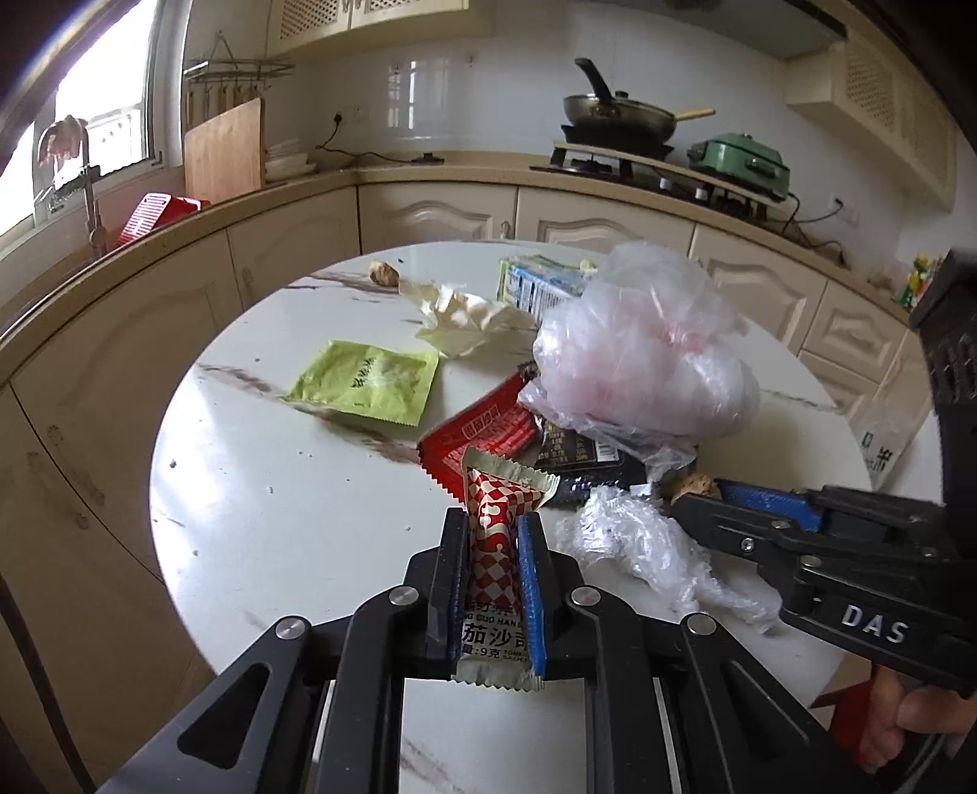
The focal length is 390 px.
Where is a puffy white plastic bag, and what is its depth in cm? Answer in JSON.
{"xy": [622, 528], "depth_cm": 18.0}
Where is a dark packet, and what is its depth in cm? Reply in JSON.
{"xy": [585, 464], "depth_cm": 19.9}
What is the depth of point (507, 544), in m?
0.108
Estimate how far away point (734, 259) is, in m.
0.684
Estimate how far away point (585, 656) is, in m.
0.064
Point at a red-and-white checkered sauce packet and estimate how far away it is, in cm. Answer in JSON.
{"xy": [496, 649], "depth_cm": 8.4}
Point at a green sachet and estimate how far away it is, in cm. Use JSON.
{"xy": [398, 387], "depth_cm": 24.7}
